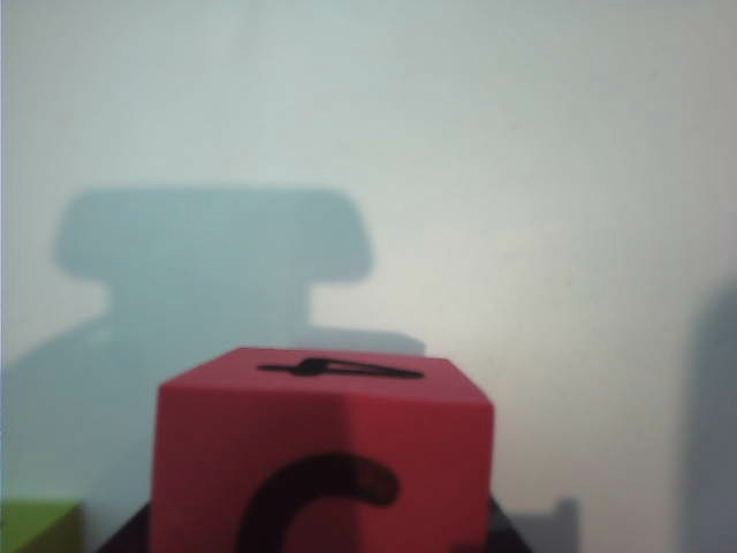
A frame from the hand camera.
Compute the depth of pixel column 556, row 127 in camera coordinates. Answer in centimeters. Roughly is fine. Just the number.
14
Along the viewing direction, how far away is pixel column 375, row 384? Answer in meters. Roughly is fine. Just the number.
0.09
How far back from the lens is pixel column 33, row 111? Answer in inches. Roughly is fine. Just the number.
6
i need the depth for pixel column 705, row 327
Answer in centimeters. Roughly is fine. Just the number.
14
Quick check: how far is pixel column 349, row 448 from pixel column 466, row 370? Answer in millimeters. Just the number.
72
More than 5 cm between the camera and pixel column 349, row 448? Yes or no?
yes
